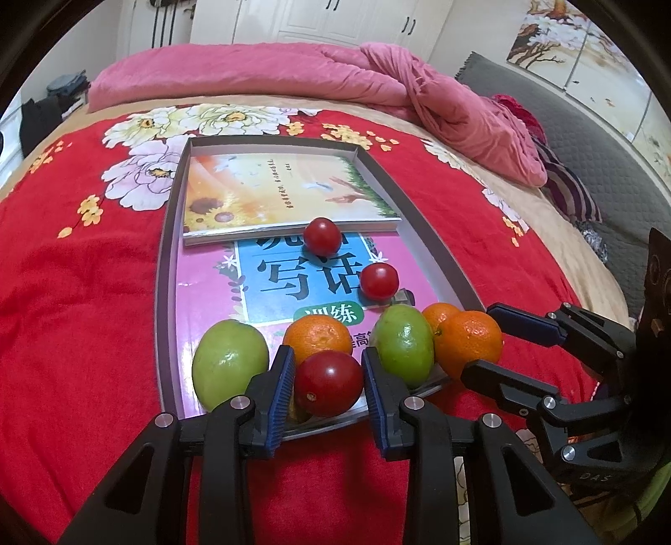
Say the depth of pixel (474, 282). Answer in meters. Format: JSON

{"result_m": 0.247}

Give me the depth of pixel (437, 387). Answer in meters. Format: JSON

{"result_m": 0.131}

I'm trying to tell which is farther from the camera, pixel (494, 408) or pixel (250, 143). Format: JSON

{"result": "pixel (250, 143)"}

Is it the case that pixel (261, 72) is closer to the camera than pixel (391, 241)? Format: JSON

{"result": false}

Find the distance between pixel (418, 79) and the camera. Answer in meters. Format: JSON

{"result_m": 0.532}

